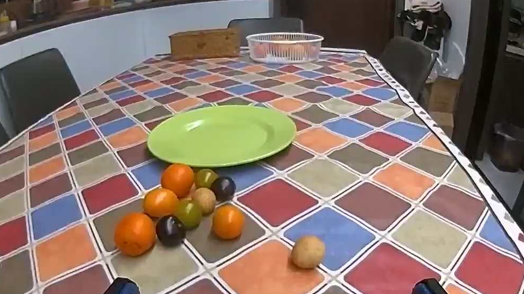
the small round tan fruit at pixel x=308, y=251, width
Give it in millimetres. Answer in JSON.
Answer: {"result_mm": 27}
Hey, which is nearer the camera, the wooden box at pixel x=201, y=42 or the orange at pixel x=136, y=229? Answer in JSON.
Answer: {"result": "orange"}
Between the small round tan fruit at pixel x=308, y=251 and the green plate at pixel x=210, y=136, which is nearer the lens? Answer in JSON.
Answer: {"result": "small round tan fruit"}
